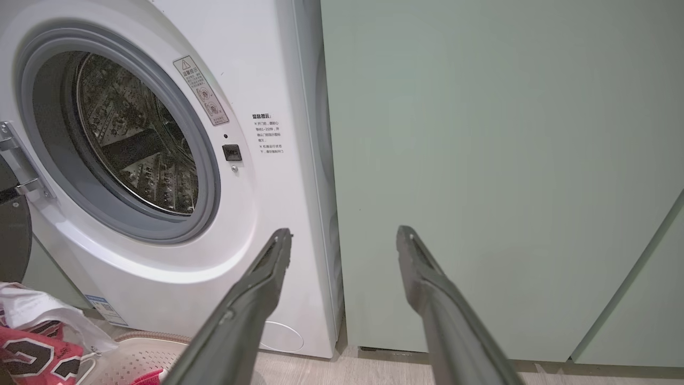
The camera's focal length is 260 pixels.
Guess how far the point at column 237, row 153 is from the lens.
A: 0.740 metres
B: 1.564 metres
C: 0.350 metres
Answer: C
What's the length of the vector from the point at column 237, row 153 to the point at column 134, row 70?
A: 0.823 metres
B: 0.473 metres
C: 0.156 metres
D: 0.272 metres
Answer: C
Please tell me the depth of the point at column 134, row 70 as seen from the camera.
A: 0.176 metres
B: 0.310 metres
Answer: B
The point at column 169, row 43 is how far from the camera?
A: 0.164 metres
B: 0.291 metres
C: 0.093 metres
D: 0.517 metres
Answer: B
